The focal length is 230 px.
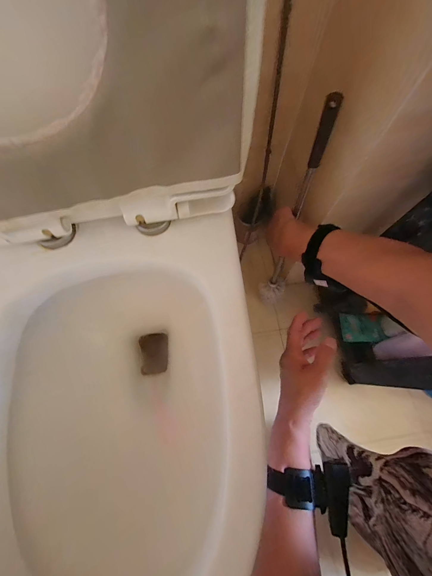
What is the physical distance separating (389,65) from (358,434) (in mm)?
762

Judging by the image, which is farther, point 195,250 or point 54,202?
point 195,250

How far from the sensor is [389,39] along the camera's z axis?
31.1cm

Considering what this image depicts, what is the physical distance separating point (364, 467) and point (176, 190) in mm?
442

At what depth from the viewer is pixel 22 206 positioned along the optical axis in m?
0.233

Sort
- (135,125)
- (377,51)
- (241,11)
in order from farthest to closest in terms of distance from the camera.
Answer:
1. (377,51)
2. (135,125)
3. (241,11)

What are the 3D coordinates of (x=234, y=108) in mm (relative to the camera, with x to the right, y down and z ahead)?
(16, -152, 196)

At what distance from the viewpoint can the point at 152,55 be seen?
15.9cm

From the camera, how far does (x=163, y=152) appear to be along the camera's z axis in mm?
217

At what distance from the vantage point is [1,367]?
271 millimetres

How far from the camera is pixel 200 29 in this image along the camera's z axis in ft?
0.506

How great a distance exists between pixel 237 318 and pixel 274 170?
1.593ft

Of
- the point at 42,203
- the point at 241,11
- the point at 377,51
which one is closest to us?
the point at 241,11

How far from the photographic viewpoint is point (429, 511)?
22.9 centimetres

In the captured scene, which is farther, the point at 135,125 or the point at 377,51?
the point at 377,51

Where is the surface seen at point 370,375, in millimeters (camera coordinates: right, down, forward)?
(363, 205, 545)

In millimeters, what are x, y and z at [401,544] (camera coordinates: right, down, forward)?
(199, 274, 248)

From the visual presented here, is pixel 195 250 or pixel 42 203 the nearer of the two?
pixel 42 203

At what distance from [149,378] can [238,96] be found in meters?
0.445

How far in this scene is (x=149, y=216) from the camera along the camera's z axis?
285 millimetres

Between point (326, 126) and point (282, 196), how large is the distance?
30.0 centimetres

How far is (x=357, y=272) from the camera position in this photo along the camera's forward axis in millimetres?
287

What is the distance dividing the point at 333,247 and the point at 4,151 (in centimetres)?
34.9
